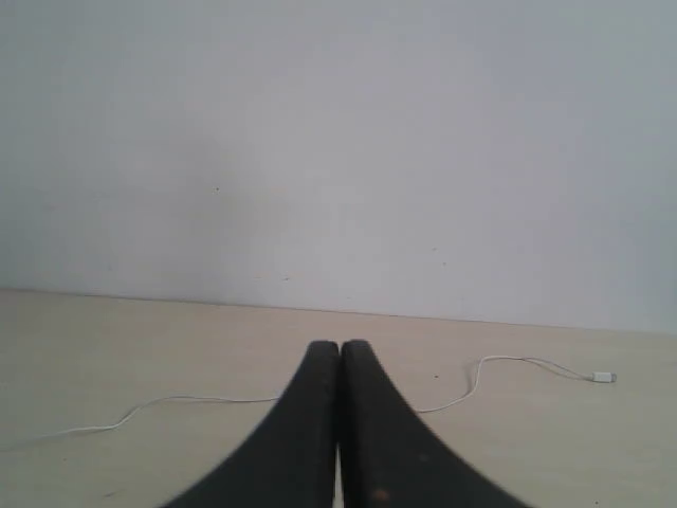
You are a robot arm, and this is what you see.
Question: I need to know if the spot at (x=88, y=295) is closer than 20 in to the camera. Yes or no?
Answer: no

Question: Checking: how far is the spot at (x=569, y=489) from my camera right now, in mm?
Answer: ~420 mm

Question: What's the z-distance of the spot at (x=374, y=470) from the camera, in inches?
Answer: ~2.7 in

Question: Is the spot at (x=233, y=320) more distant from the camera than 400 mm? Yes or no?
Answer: yes

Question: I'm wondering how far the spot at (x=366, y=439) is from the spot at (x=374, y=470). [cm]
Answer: ~0.8 cm

